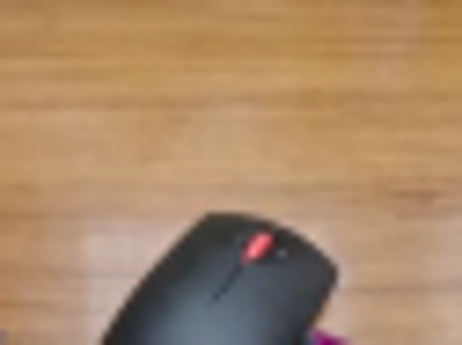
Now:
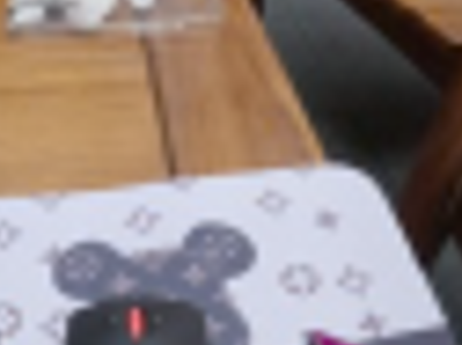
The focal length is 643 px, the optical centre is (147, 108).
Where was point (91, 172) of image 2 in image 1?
out of view
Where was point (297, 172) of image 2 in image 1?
out of view
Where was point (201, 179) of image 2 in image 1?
out of view
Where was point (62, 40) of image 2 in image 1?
out of view
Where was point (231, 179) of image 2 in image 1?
out of view
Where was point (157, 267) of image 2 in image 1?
out of view
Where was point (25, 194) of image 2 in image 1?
out of view
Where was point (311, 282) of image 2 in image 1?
out of view
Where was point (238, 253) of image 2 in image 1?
out of view
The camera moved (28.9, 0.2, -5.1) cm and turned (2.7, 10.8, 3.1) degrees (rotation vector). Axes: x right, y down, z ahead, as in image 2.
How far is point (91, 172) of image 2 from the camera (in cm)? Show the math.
Same point in image 1: out of view, so can't triangulate
Depth ≈ 33.3 cm
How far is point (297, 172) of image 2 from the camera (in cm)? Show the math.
Same point in image 1: out of view, so can't triangulate
Depth ≈ 32.9 cm
